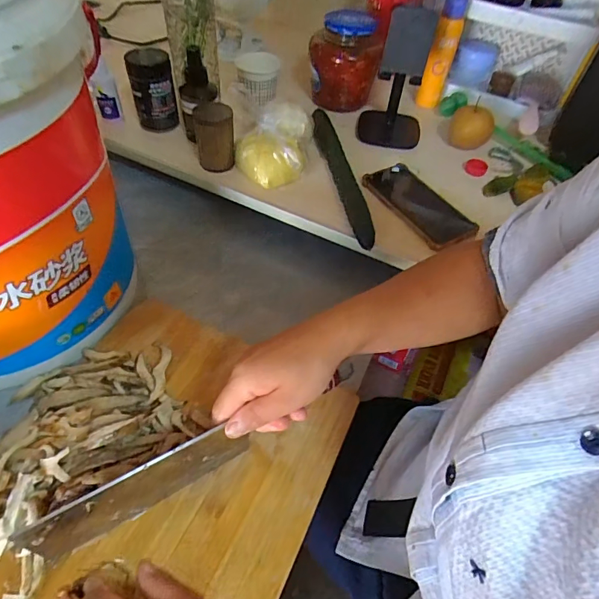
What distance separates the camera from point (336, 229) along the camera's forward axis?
560 millimetres

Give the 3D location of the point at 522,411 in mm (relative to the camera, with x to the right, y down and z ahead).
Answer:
(116, 58, 219)

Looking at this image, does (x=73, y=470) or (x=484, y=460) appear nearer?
(x=484, y=460)

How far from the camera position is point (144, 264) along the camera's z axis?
58.1 centimetres

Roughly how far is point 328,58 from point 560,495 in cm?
68.7

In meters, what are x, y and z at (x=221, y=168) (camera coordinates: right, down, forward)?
(-0.116, -0.195, 0.619)

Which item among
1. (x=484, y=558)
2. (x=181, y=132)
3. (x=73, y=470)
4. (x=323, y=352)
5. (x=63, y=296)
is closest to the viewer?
(x=484, y=558)

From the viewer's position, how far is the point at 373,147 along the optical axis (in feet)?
2.24

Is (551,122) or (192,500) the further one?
(551,122)

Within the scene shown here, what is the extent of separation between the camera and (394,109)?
2.351ft

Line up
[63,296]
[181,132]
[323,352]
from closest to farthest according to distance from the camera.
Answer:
[323,352] → [63,296] → [181,132]

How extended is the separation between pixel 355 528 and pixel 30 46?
0.47 meters

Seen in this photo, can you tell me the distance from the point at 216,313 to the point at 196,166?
23.4cm

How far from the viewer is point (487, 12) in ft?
2.43

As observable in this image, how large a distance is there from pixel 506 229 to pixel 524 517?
0.759ft

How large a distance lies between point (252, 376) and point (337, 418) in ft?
0.51

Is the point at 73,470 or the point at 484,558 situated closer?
the point at 484,558

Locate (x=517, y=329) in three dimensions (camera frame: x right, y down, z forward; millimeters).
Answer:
(134, 18, 258)

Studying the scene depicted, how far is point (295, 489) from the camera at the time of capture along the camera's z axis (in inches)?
15.59

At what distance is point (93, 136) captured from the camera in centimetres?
43.3

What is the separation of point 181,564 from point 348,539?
155 mm

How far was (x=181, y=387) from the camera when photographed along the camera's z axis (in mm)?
451

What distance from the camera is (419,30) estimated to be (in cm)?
62.7
